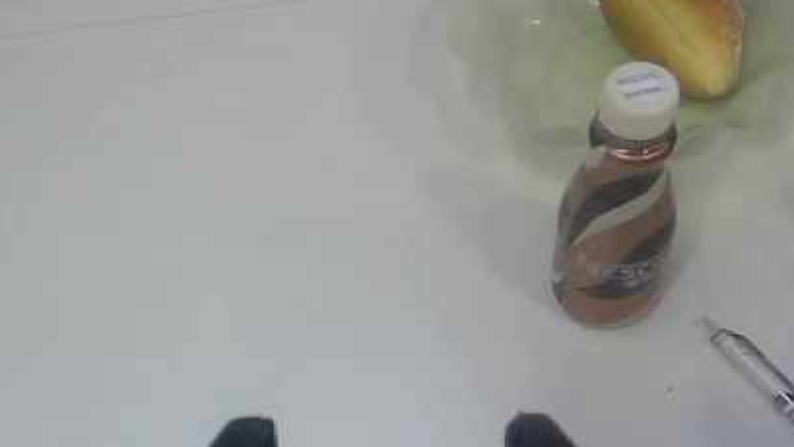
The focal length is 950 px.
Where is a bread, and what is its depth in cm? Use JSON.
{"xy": [672, 10], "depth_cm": 57.5}
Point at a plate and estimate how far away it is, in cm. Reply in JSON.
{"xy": [534, 45], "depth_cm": 63.6}
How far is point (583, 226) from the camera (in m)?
0.457
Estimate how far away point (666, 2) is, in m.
0.578
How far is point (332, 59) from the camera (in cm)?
65.8
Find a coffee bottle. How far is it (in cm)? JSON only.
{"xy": [616, 214], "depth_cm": 44.1}
